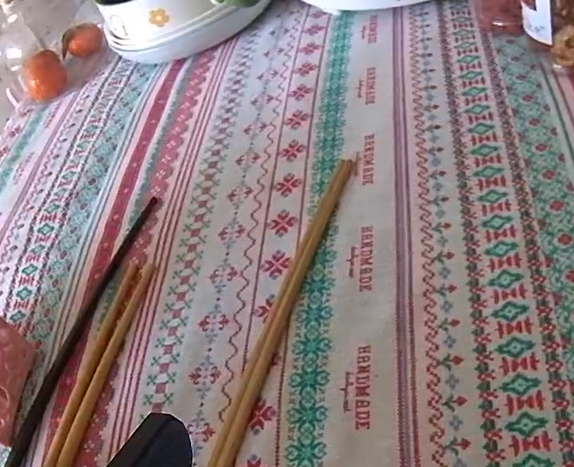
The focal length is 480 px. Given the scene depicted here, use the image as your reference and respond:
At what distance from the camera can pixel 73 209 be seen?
412mm

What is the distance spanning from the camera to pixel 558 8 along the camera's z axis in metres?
0.291

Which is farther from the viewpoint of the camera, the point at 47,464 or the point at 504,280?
the point at 47,464

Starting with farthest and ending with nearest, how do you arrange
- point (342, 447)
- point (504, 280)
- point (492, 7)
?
1. point (492, 7)
2. point (504, 280)
3. point (342, 447)

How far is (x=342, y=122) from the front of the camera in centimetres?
36.6

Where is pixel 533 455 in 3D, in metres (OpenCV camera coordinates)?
(0.092, 0.087, 0.195)

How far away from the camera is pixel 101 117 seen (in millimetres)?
482

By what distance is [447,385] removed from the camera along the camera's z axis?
0.230m

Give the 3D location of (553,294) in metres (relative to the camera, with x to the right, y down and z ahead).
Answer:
(0.118, 0.028, 0.236)

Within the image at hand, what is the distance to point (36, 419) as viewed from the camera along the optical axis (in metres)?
0.300

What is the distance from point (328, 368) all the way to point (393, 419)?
0.041 metres

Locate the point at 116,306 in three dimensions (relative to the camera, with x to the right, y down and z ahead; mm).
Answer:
(-104, 42, 332)

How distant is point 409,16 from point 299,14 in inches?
4.26

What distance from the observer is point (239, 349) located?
0.927 feet

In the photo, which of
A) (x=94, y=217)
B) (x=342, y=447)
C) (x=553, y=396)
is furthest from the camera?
(x=94, y=217)

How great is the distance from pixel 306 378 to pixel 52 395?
0.160 metres

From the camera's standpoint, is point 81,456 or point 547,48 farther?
point 547,48

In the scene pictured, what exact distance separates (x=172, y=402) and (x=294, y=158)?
16.6cm

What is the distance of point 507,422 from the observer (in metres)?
0.209

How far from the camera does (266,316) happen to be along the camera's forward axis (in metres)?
0.290

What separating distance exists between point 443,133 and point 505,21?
11.3 centimetres

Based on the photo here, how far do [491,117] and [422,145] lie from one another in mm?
46

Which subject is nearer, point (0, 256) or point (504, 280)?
point (504, 280)
